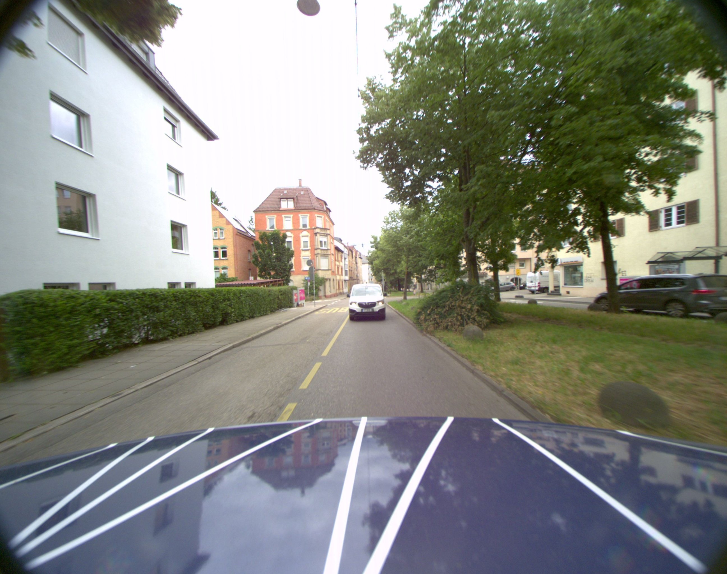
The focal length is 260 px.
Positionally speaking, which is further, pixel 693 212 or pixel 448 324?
pixel 693 212

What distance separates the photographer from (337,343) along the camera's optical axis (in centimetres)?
785

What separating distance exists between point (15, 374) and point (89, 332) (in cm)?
127

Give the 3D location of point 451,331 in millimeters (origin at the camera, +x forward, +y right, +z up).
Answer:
(7731, 2621, -1262)

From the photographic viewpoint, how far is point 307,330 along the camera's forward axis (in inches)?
426

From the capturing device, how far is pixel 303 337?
9262 mm

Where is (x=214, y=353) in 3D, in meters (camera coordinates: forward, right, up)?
(7.11, -4.20, -1.76)

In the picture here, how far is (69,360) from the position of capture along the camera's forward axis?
5.47m

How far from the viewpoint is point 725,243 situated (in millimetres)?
13077

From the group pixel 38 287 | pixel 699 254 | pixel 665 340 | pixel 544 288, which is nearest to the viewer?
pixel 665 340

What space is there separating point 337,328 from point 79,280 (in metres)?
8.75

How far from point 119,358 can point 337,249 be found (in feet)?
160

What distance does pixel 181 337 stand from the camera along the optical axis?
29.1ft

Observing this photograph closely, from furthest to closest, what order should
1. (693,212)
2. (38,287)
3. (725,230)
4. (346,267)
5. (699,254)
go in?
(346,267) > (693,212) > (725,230) > (699,254) > (38,287)

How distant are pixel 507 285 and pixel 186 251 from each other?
40.1 metres

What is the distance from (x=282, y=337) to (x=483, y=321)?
6970 millimetres

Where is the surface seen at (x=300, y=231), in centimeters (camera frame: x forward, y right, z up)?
(3914, -981, 885)

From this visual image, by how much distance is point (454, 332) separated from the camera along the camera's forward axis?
24.7ft

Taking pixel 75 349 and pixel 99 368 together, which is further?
pixel 99 368

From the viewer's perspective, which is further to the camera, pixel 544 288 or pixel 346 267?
pixel 346 267

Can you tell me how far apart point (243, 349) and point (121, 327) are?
304 centimetres

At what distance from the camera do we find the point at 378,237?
40688 mm

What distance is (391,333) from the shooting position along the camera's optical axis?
891cm
